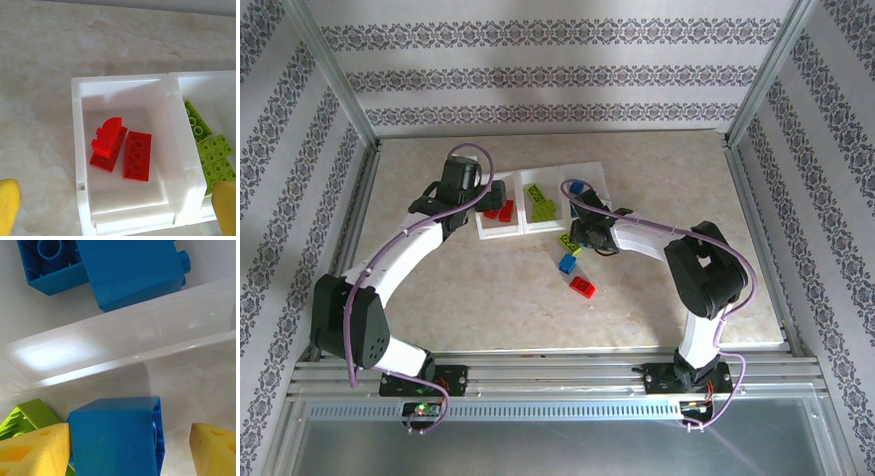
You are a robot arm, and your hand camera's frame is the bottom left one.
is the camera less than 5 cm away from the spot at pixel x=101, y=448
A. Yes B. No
B.

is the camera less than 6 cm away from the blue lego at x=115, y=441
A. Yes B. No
B.

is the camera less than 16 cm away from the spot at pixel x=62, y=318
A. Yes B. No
A.

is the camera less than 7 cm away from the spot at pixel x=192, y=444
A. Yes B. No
B.

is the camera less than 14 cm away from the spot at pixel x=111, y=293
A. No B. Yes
B.

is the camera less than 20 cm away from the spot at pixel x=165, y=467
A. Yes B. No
A.

